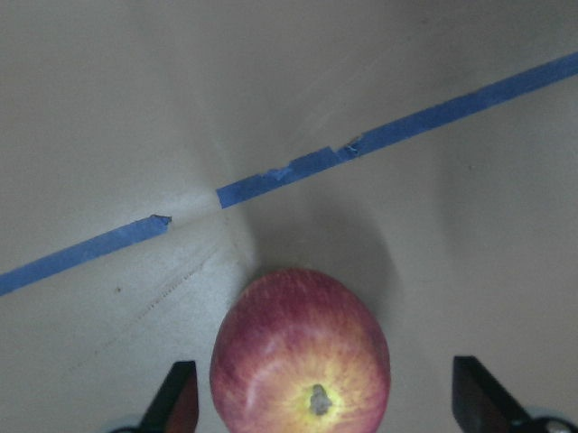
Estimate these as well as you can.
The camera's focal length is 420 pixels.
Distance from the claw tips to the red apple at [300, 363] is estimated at 1.5 centimeters.
